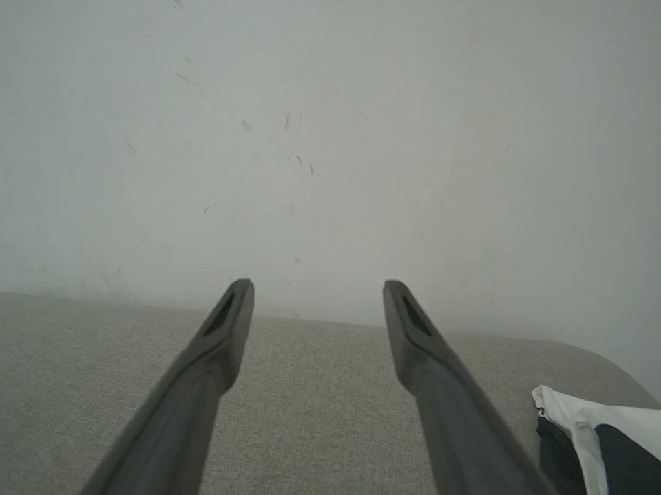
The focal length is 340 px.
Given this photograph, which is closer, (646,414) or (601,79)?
(646,414)

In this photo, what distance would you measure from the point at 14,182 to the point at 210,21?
48.5 centimetres

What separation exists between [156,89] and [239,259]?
29.1 centimetres

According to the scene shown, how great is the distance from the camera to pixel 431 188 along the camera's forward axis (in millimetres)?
491

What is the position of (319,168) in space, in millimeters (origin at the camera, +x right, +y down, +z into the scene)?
(-18, -117, 504)

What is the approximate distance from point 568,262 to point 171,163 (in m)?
0.625

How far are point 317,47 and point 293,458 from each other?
0.465 m

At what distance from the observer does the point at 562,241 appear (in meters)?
0.494

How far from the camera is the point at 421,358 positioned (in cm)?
7.9

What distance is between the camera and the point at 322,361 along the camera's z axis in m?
0.375

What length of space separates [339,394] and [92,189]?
548 millimetres

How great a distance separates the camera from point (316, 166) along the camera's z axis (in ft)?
1.649

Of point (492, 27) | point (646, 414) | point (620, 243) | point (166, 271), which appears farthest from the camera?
point (166, 271)

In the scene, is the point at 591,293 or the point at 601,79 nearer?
the point at 601,79

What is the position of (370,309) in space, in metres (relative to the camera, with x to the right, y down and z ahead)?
(0.067, 0.105, 0.581)

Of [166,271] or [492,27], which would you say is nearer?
[492,27]

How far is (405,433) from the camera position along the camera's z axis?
28.7 centimetres

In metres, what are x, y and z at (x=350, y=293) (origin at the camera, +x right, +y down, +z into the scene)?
(0.033, 0.078, 0.576)

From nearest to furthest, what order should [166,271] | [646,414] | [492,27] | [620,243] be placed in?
[646,414]
[492,27]
[620,243]
[166,271]

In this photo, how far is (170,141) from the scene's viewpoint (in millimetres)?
520

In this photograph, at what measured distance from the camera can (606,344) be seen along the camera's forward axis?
1.773 ft

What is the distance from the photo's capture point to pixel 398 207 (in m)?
0.508

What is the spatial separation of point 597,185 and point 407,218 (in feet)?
0.828
